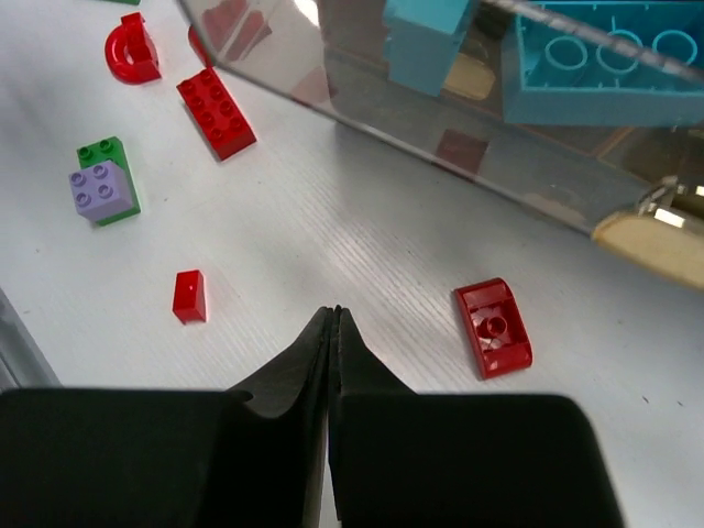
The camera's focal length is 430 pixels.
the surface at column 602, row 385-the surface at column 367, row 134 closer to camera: surface at column 602, row 385
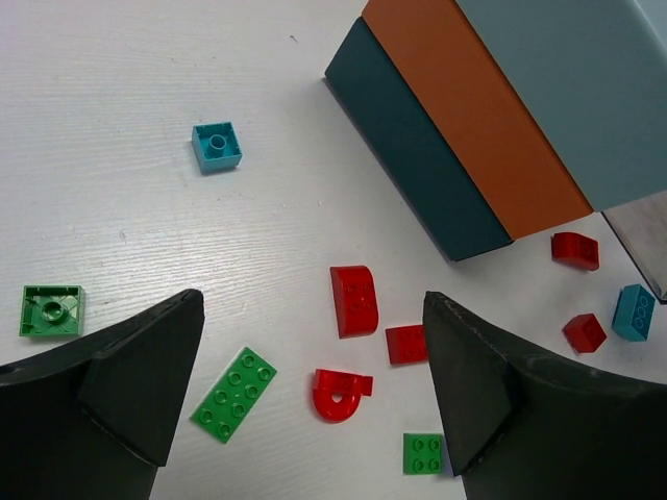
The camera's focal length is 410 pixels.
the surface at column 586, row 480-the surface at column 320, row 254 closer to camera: surface at column 586, row 480
